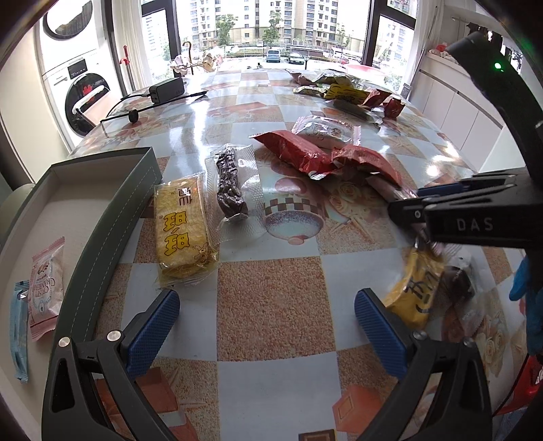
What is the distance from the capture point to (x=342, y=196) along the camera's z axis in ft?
0.541

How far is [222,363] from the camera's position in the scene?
0.095 metres

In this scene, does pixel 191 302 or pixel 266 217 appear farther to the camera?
pixel 266 217

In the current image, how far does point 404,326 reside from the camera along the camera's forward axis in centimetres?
6.8

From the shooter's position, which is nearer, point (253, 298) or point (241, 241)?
point (253, 298)

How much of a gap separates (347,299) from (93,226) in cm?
21.7

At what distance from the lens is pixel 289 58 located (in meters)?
2.607

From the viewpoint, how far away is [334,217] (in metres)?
0.152

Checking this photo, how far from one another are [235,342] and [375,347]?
7.3 cm

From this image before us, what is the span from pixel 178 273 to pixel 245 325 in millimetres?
51

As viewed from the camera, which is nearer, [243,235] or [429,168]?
[243,235]

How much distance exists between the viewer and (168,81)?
0.304m

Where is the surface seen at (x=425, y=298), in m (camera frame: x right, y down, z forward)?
(0.101, 0.042, 0.099)

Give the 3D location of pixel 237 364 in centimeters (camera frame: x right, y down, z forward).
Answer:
(-1.6, 7.1, 9.5)

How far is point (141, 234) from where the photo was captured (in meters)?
0.142

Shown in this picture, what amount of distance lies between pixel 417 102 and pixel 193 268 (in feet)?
7.310

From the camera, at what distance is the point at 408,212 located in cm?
13.2

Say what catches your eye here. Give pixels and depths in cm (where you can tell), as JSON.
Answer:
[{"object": "yellow wafer packet", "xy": [181, 231], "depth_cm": 12.7}, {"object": "grey tray", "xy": [112, 217], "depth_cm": 11.8}, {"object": "bench", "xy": [271, 305], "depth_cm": 11.5}, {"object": "clear-wrapped dark snack bar", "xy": [230, 187]}, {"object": "pale blue sachet", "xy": [18, 325]}, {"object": "pink cranberry biscuit packet", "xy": [46, 288]}]
